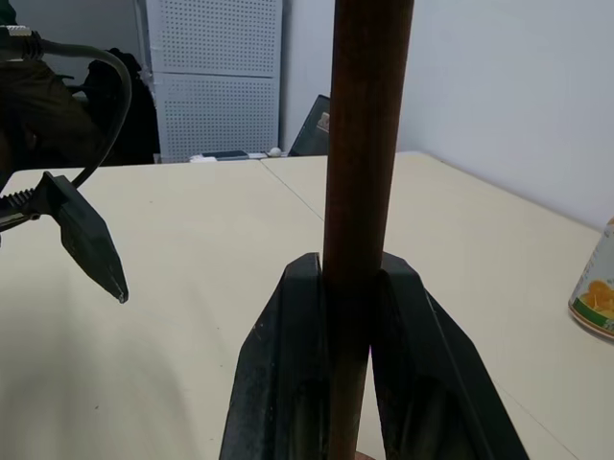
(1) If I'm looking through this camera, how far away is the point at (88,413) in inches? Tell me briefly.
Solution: About 8.8 inches.
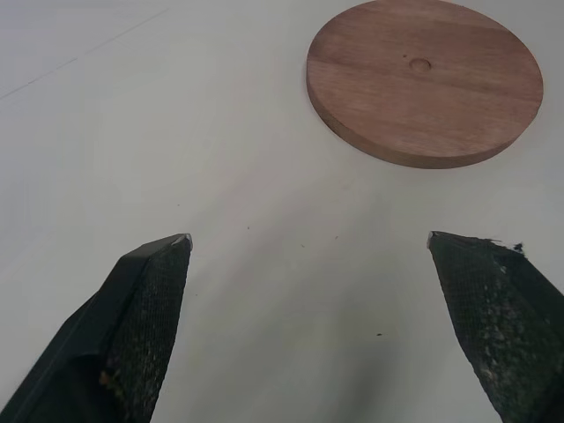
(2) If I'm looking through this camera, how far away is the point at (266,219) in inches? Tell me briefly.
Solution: About 7.0 inches.
